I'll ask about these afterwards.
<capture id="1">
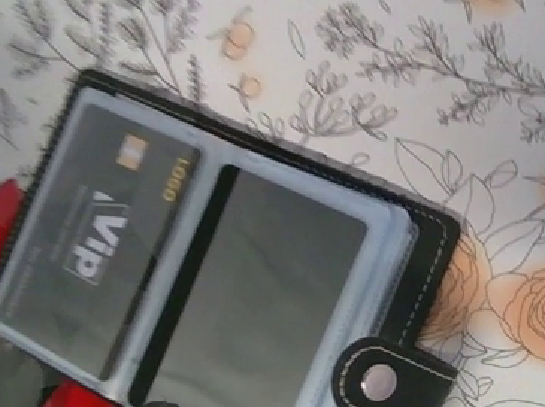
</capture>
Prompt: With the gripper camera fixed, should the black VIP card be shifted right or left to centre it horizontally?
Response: Right.

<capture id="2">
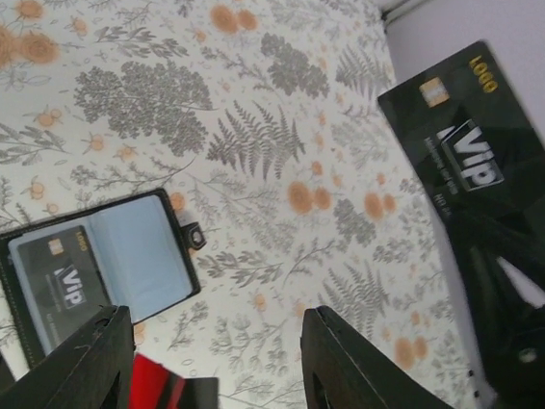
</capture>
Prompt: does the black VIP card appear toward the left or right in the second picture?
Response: Right.

